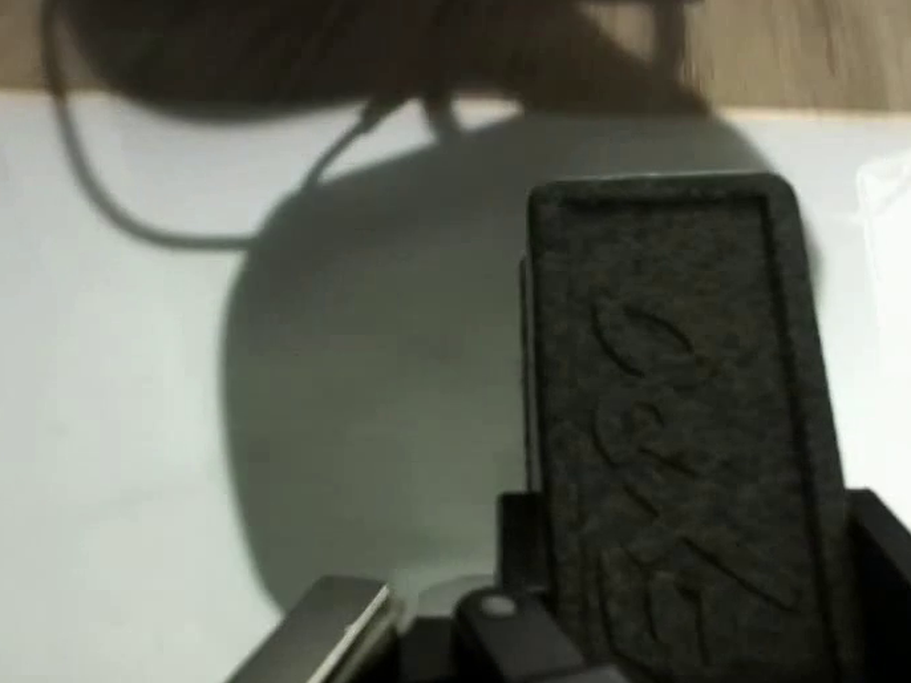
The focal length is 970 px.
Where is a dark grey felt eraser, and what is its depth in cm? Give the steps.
Pixel: (687, 473)
Edges: (544, 496), (836, 449)
Size in pixels = √((836 − 544)² + (496 − 449)²) = 296 px
Physical size ≈ 4.7 cm
Depth = focal length × physical size ÷ size in pixels = 970 × 4.7 ÷ 296 = 15.4 cm
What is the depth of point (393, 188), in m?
0.511
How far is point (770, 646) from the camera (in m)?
0.143
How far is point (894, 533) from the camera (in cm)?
14.7
